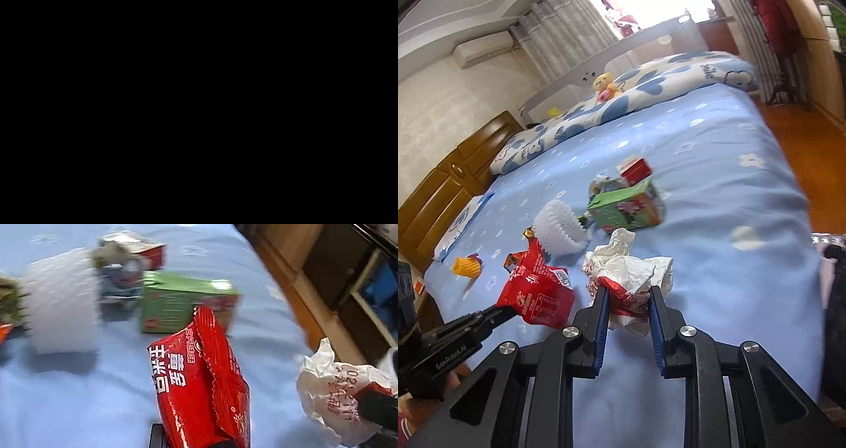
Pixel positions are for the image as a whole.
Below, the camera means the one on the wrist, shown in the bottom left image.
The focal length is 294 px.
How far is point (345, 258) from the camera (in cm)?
117.9
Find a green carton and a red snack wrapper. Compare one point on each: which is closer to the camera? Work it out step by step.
Green carton: pixel (184, 308), depth ≈ 24.9 cm
Red snack wrapper: pixel (199, 384), depth ≈ 11.8 cm
Depths: 11.8 < 24.9
Closer to the camera: red snack wrapper
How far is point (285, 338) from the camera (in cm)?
31.2
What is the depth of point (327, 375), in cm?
14.6
